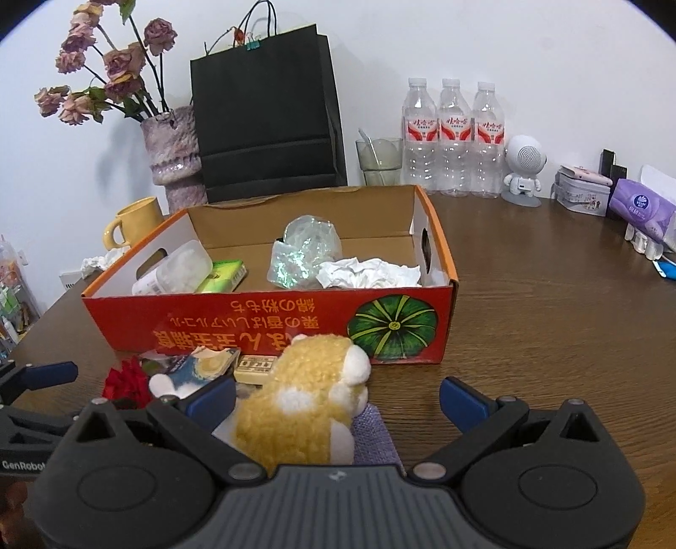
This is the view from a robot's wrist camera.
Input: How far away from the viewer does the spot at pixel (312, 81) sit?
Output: 39.9 centimetres from the camera.
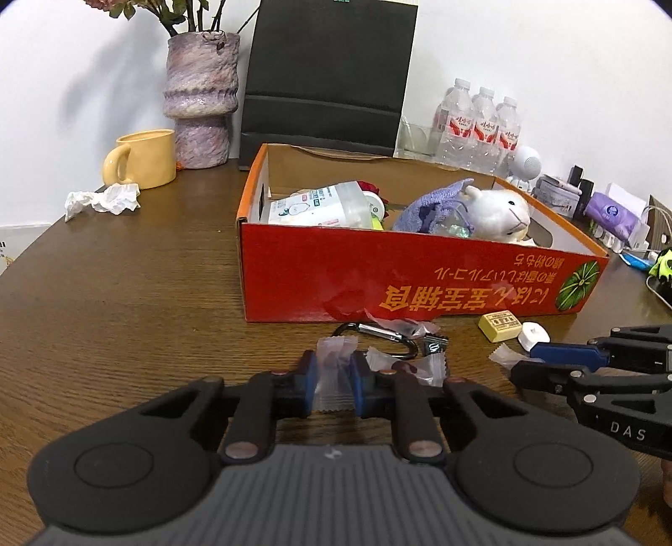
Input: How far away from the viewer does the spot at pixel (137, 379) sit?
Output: 14.7 centimetres from the camera.
